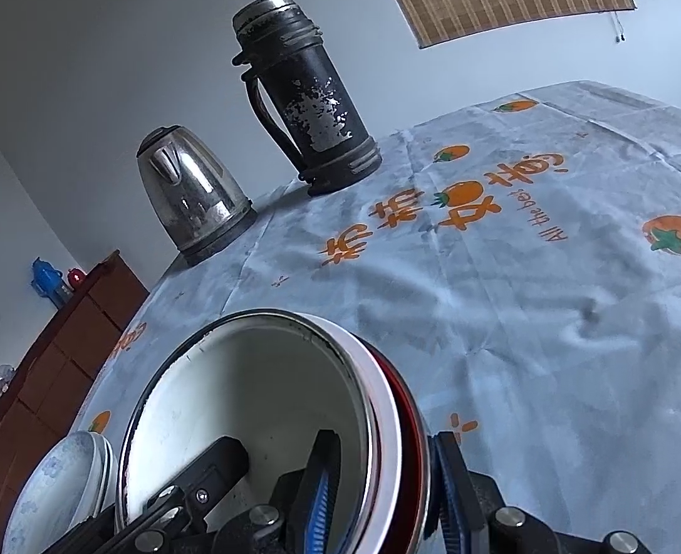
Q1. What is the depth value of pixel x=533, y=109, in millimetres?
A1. From where the picture was taken, pixel x=533, y=109 is about 548 mm away.

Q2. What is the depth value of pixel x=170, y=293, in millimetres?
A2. From where the picture was taken, pixel x=170, y=293 is about 607 mm away.

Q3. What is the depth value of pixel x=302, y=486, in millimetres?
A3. From where the picture was taken, pixel x=302, y=486 is about 84 mm away.

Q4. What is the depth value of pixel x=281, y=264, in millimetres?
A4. From where the picture was taken, pixel x=281, y=264 is about 449 mm away.

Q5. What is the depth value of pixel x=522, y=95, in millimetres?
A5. From where the picture was taken, pixel x=522, y=95 is about 644 mm away.

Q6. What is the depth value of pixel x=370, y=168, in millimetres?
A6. From where the picture was taken, pixel x=370, y=168 is about 577 mm away.

